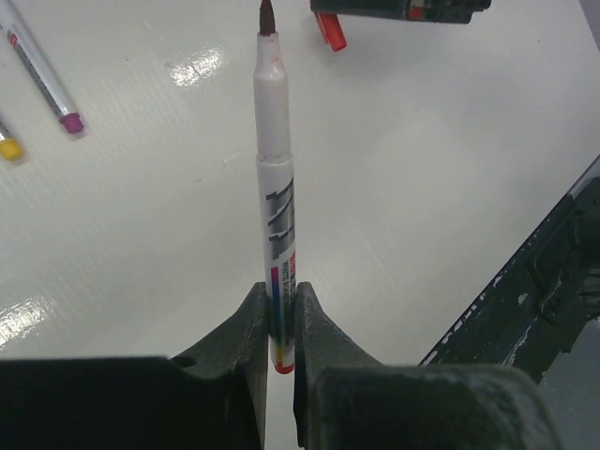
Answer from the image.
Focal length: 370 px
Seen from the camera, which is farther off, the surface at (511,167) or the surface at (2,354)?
Probably the surface at (511,167).
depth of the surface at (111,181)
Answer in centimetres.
It's 20.8 cm away.
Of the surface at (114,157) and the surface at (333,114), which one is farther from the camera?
The surface at (333,114) is the farther one.
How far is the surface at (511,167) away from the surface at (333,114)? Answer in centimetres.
I'd say 22.4 cm.
